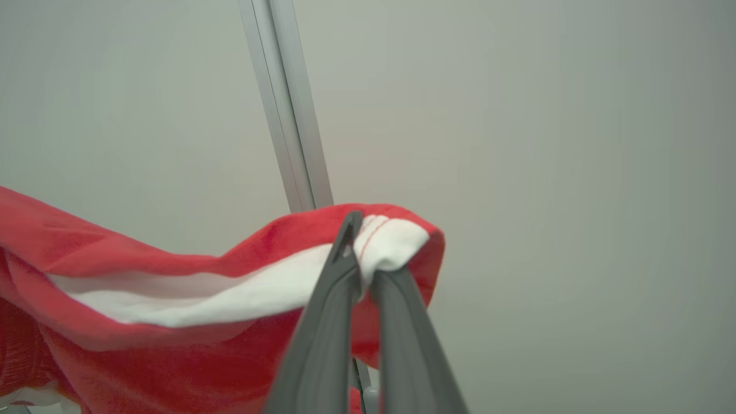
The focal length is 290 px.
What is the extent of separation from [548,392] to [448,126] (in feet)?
1.53

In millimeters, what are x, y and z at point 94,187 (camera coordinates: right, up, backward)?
(-449, 31, -455)

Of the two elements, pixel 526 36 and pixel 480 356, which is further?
pixel 480 356

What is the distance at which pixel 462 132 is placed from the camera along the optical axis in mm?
363

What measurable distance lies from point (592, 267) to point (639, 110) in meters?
0.21

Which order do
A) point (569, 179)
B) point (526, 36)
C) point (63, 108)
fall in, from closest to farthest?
point (526, 36)
point (569, 179)
point (63, 108)

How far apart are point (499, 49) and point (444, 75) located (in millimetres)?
68

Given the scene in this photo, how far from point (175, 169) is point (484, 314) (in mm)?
516

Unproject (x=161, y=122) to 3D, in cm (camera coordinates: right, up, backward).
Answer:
(-29.9, 12.2, -40.8)

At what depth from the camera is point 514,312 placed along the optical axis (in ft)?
1.40

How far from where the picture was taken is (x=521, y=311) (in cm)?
42.4

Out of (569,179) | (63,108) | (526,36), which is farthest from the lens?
(63,108)

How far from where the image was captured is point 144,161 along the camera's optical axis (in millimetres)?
431

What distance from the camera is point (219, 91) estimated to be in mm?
386

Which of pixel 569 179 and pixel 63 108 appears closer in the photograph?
pixel 569 179

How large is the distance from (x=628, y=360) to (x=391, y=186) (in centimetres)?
46.2

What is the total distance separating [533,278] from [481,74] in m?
0.29

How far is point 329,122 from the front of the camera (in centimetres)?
38.0

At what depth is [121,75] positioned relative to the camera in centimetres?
39.3

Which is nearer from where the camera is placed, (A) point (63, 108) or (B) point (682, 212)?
(B) point (682, 212)

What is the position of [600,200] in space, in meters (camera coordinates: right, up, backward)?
(0.303, 0.009, -0.365)

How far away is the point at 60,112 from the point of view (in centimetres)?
42.1

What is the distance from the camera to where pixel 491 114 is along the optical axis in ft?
1.15
